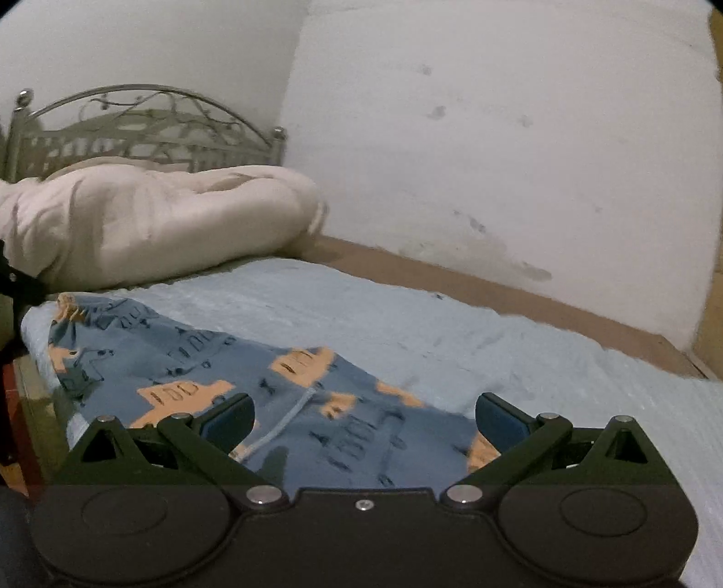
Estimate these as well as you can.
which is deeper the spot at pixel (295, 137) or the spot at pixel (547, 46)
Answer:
The spot at pixel (295, 137)
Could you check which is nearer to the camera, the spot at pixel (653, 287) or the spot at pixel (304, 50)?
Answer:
The spot at pixel (653, 287)
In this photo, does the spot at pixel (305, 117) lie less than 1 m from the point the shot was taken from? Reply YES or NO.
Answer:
NO
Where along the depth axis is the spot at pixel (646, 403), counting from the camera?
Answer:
0.30 m
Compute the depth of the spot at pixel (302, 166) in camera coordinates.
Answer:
1.78 m
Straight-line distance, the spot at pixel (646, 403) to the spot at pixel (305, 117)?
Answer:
1.93 m
